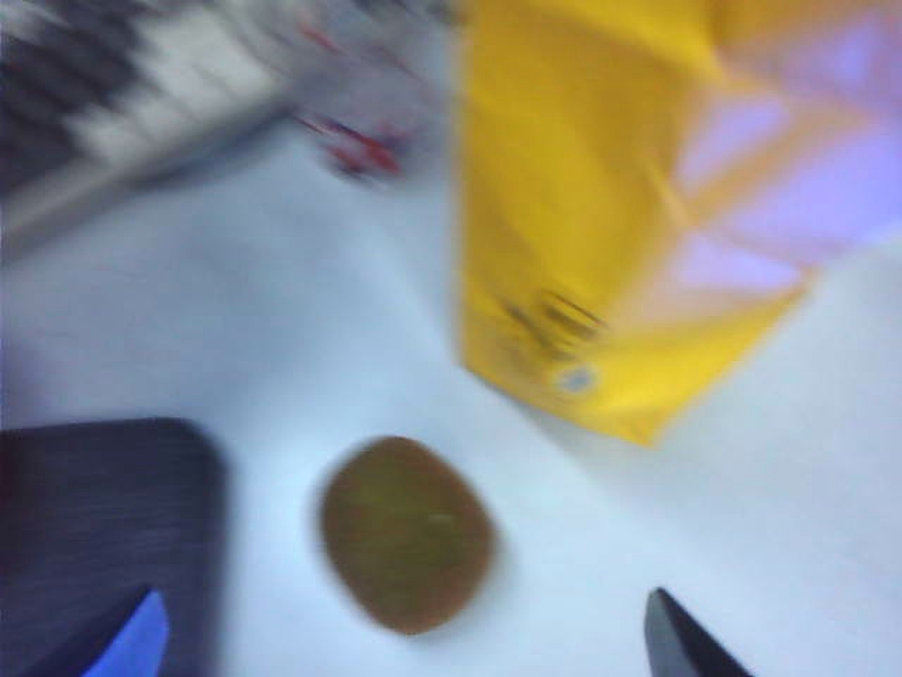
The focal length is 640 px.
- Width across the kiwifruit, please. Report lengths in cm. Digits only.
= 6.7
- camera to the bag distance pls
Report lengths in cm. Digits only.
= 13.8
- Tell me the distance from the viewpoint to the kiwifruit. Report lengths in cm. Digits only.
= 21.9
